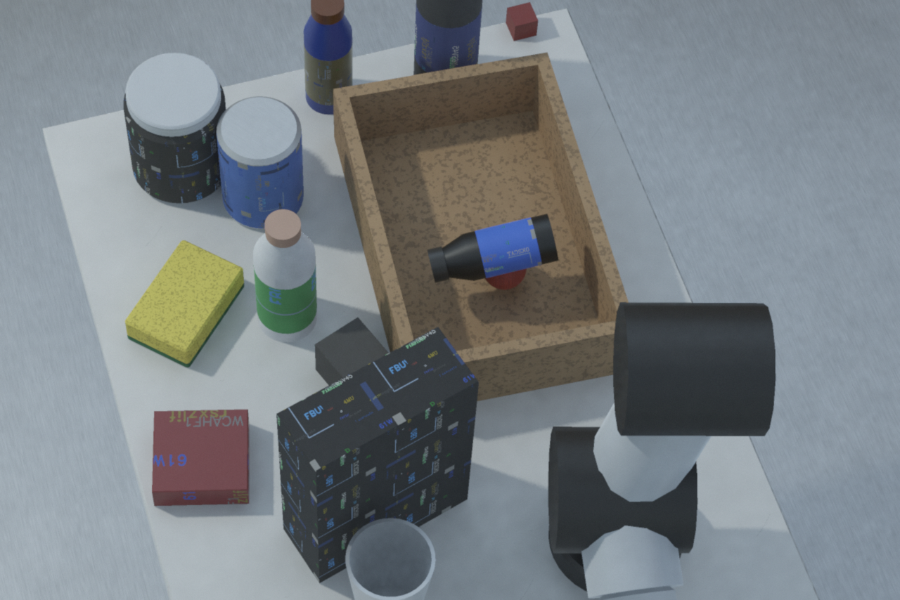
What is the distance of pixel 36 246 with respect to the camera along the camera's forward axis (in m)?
2.970

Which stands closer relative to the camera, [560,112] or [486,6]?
[560,112]

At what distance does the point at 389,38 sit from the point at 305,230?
1135mm

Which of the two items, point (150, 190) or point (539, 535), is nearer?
point (539, 535)

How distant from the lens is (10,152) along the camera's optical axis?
119.88 inches

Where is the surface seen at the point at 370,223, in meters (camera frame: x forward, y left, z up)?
(1.987, 0.069, 0.066)

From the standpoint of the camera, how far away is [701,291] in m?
2.972

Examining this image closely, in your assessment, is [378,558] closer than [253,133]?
Yes

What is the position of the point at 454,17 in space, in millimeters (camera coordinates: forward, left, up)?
(2036, -4, 252)

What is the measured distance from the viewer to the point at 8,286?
9.640ft

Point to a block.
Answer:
(522, 21)

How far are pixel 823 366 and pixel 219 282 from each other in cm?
114.6

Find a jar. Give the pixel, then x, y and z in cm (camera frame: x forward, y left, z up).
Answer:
(174, 127), at (197.9, 23.8, 14.9)

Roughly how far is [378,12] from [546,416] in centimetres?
132.0

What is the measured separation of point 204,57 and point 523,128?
3.594 ft

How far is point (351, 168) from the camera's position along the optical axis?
2.033m

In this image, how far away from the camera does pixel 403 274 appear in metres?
2.046

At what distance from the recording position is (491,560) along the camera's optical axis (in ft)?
6.263

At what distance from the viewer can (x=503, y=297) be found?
2.038 m
